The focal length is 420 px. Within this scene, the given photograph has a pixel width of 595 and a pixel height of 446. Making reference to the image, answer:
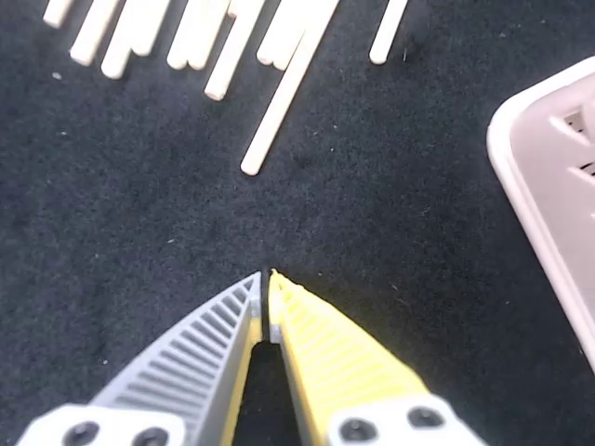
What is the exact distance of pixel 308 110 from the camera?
0.515 ft

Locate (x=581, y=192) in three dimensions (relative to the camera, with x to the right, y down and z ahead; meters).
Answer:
(0.096, -0.008, 0.138)

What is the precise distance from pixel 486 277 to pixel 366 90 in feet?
0.278

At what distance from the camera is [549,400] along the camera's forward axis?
0.163 metres

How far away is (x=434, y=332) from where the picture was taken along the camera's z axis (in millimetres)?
158

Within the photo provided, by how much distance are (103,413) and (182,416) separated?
0.53 inches

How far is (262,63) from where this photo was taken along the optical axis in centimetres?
15.8

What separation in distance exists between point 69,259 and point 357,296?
0.338 feet

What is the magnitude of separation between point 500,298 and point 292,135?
101mm

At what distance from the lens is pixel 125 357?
148 millimetres

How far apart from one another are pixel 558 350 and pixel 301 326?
118 mm

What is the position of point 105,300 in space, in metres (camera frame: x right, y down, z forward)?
(-0.063, 0.029, 0.148)

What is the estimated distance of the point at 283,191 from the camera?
15.4cm

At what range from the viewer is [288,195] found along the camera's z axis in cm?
15.4

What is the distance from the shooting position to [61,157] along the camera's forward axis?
149mm

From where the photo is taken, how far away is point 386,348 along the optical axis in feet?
0.513

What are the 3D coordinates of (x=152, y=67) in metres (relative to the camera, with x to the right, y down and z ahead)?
(-0.049, -0.055, 0.154)

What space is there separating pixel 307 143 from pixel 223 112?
0.033 m
